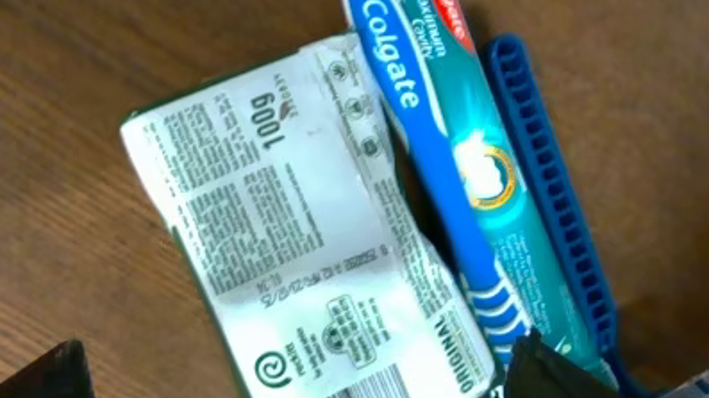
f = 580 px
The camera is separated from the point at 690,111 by 190 mm.
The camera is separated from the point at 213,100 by 116 mm.
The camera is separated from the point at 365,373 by 121 mm.
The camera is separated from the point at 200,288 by 116 mm.
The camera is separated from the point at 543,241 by 153 mm.
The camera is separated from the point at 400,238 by 123 mm.
